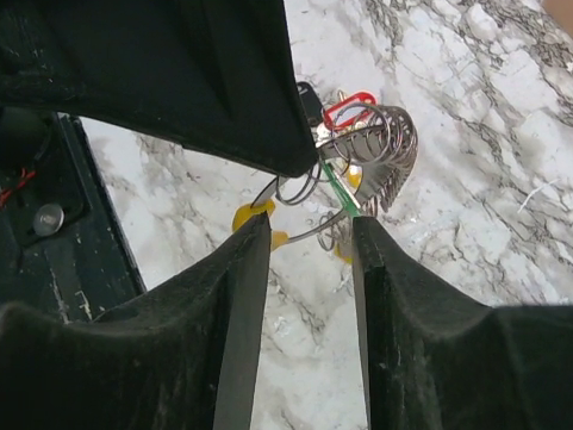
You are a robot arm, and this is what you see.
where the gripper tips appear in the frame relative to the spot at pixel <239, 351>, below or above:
above
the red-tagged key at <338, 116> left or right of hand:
right
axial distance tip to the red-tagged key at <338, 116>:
21 centimetres
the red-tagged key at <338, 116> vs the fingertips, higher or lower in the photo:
higher
